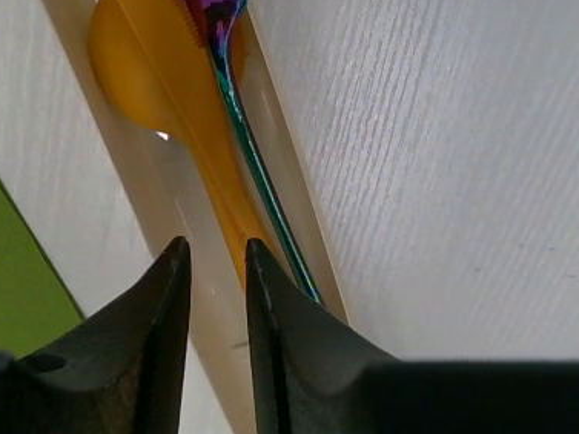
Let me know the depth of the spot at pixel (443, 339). 21.9 centimeters
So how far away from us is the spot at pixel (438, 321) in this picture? 21.5 centimeters
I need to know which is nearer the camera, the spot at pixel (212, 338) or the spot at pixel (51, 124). the spot at pixel (51, 124)
